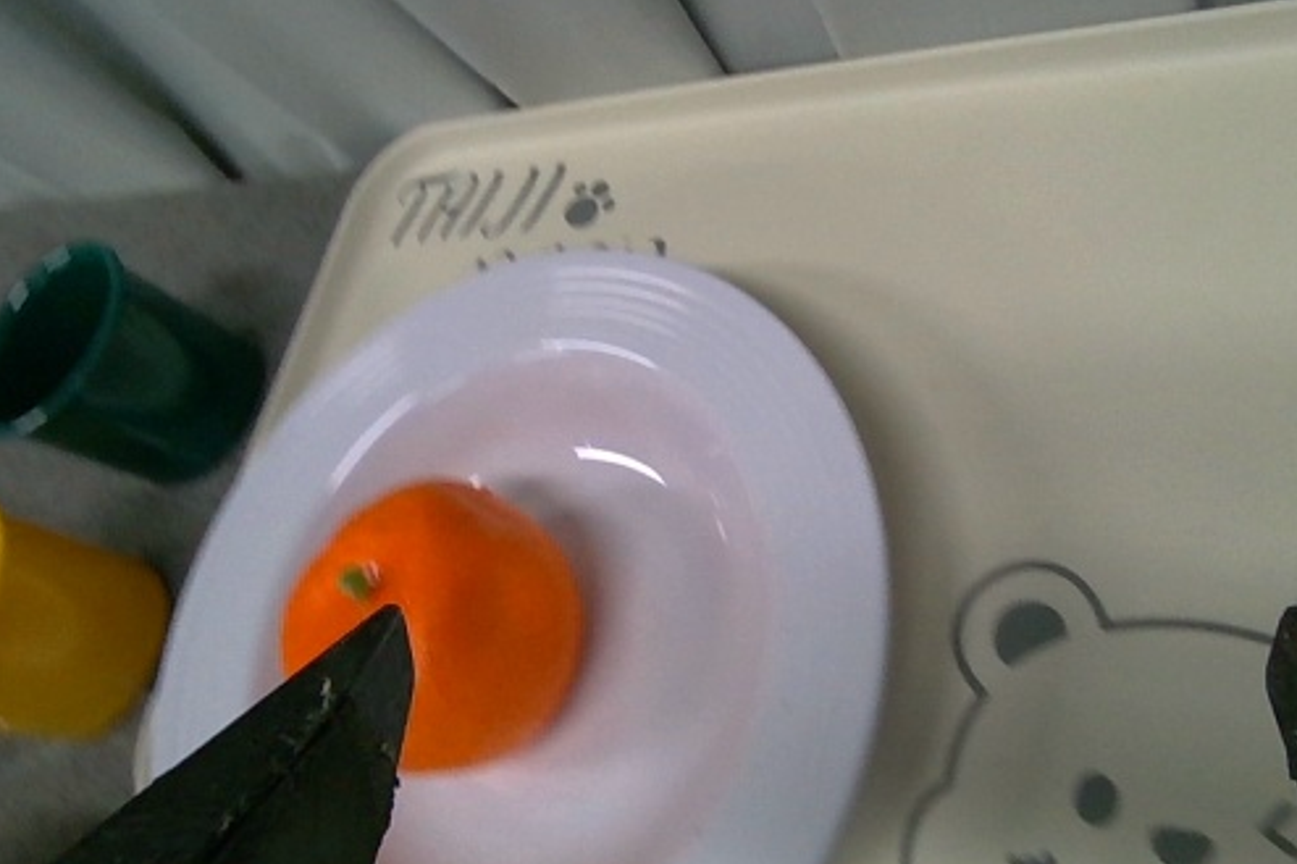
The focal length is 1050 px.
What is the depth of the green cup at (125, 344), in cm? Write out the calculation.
Physical size: about 6.7 cm
Edges: (95, 459), (143, 281)
Apparent size = sqrt((143 - 95)^2 + (459 - 281)^2) = 184 px
Distance from the camera = focal length * physical size / apparent size = 1050 * 6.7 / 184 = 38.2 cm
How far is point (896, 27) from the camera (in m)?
0.31
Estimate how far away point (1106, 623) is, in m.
0.24
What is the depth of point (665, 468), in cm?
31.0
